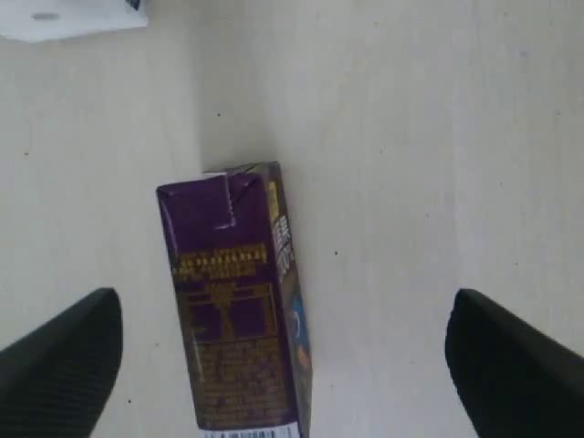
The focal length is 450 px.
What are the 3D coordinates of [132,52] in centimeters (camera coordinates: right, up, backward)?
(-5.8, 5.4, -16.7)

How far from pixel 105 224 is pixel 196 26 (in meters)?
0.082

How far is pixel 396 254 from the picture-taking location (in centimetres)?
17.0

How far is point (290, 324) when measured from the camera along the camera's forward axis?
13.4 cm

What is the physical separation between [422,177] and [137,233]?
0.110m

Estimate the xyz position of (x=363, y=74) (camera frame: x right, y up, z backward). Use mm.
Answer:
(26, 45, -163)

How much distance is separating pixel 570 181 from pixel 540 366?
0.104m

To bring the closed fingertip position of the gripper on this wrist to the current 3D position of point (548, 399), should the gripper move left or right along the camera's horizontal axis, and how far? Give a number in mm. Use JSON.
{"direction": "right", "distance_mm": 46}

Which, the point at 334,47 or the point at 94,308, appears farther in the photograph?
the point at 334,47

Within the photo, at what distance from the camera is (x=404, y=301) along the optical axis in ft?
0.564

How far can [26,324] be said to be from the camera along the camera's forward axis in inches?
7.19

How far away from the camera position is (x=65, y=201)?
6.90 inches

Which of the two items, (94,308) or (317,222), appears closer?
(94,308)

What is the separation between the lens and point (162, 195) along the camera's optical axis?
12.3 cm

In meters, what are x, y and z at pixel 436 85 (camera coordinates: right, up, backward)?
(0.052, 0.041, -0.162)

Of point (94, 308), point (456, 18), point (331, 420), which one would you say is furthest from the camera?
point (331, 420)

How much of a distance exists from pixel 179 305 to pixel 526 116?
13.4cm

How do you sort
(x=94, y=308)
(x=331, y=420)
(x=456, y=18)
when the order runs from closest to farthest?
(x=94, y=308)
(x=456, y=18)
(x=331, y=420)

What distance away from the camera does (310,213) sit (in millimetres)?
170

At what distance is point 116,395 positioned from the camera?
0.184 meters

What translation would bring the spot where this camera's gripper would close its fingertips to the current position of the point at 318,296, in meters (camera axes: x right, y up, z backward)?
(0.011, -0.005, -0.053)

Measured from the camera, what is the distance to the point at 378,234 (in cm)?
16.9

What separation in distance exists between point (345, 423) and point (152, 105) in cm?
14.4

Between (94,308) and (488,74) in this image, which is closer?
(94,308)

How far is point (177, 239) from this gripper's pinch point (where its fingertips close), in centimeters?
3.7

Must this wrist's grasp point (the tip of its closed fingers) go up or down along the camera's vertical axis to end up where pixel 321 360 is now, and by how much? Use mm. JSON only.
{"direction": "down", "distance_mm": 31}
